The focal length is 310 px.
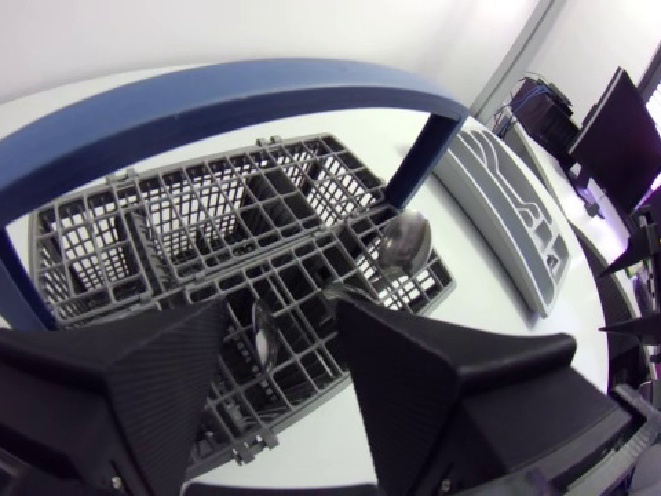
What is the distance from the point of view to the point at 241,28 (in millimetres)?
441

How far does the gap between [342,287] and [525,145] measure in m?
1.24

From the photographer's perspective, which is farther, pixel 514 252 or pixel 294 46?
pixel 294 46

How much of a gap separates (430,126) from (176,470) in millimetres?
189

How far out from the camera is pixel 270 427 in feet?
0.36

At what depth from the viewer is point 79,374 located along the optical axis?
0.03 m

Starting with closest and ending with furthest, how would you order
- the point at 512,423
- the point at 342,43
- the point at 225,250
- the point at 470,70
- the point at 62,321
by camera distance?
the point at 512,423, the point at 62,321, the point at 225,250, the point at 342,43, the point at 470,70

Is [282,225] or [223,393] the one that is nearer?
[223,393]

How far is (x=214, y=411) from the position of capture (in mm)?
104

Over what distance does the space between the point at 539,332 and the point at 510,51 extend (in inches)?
29.52

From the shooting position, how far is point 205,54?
0.45 m

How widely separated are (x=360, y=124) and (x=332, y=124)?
0.06 m

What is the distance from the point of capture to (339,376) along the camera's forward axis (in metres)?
0.13

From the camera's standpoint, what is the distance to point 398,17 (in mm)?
619

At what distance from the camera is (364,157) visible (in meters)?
0.44

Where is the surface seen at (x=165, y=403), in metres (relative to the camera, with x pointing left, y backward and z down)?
(0.036, -0.058, 0.037)

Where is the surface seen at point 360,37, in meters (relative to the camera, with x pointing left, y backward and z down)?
(-0.090, -0.623, -0.495)

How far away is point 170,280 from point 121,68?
1.526 feet

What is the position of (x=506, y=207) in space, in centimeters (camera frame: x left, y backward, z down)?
(-30.6, -47.6, -6.3)

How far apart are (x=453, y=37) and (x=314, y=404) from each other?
1095 millimetres

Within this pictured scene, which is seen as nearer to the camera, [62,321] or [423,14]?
[62,321]

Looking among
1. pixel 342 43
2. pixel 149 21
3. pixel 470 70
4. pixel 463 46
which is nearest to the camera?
pixel 149 21

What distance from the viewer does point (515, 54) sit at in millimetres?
649
